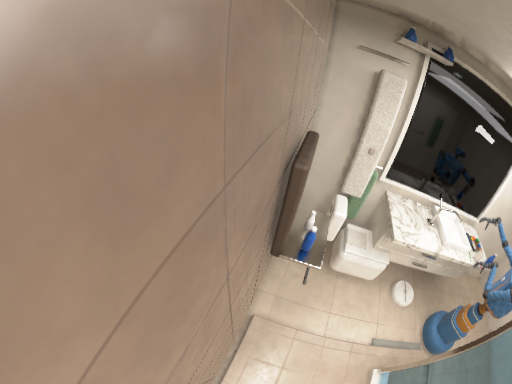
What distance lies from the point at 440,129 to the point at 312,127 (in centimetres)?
129.3

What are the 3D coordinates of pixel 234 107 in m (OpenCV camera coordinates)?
(-0.027, -0.105, 0.235)

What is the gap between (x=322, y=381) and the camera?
112.0 centimetres

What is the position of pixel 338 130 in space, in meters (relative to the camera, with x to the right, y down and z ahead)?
(0.785, -0.586, 1.749)

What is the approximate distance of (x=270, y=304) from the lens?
1781 mm

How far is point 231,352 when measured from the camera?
1.380 metres

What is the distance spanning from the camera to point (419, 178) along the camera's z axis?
1.588m

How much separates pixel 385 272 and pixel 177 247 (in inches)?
107.78

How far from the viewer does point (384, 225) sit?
67.04 inches

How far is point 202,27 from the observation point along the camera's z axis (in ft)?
0.405

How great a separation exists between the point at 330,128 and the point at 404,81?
2.766 ft

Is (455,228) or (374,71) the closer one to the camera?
(374,71)

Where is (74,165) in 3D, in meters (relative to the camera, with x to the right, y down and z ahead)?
(-0.096, -0.014, 0.076)

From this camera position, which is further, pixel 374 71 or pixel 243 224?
pixel 374 71

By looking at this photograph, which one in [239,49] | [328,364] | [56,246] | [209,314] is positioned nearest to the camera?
[56,246]

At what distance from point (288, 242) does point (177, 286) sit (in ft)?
3.218

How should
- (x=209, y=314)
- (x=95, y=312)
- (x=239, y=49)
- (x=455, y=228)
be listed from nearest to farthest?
(x=95, y=312) → (x=239, y=49) → (x=209, y=314) → (x=455, y=228)

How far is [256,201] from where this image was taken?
0.519m

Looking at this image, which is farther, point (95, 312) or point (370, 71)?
point (370, 71)

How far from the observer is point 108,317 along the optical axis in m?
0.116

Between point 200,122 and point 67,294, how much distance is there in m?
0.182

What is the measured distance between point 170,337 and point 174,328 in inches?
0.74

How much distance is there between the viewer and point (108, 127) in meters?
0.090
